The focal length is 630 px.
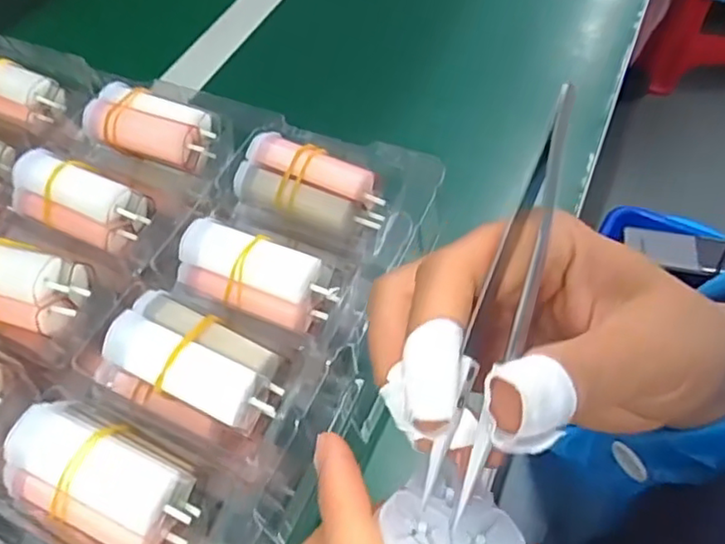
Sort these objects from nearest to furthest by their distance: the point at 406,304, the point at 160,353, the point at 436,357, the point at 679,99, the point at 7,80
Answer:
the point at 436,357, the point at 406,304, the point at 160,353, the point at 7,80, the point at 679,99

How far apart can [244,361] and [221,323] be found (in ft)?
0.076

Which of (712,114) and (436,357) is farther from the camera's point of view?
(712,114)

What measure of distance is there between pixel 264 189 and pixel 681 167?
1612mm

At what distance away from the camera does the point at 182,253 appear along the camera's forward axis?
267 mm

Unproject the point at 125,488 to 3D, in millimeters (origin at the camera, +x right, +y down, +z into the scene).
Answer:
(-81, 73, 211)

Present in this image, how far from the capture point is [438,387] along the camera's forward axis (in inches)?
6.39

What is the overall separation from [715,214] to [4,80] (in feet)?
5.739

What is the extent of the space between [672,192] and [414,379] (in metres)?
1.729

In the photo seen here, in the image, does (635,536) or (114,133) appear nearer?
(635,536)

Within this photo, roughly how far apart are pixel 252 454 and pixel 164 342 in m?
0.077

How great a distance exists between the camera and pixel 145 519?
20.8 centimetres

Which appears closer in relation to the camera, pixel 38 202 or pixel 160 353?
pixel 160 353

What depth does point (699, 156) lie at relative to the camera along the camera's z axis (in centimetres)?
162.8

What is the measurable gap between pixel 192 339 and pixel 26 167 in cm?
13.4

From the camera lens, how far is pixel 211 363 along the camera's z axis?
0.233 m

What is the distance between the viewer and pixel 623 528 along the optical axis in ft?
0.790

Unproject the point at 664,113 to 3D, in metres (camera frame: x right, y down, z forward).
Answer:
(0.713, -0.382, 1.561)

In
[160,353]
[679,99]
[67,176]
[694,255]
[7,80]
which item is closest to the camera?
[160,353]

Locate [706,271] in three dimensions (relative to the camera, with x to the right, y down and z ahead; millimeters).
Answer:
(341, -2, 666)

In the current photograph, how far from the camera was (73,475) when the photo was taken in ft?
0.685

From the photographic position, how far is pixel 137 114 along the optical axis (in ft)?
1.016

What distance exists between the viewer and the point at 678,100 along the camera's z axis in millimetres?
1536
